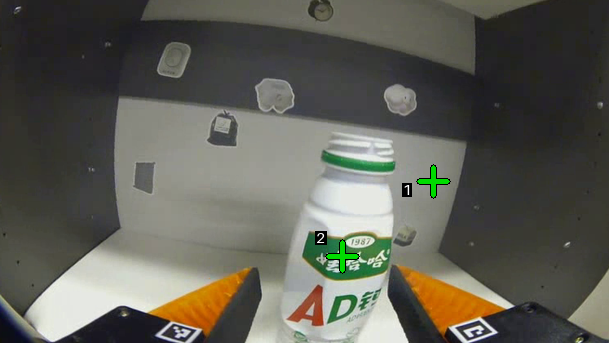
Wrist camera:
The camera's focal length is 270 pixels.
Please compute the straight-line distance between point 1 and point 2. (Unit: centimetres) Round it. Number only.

29

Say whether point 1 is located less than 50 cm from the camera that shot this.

yes

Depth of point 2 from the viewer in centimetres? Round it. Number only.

11

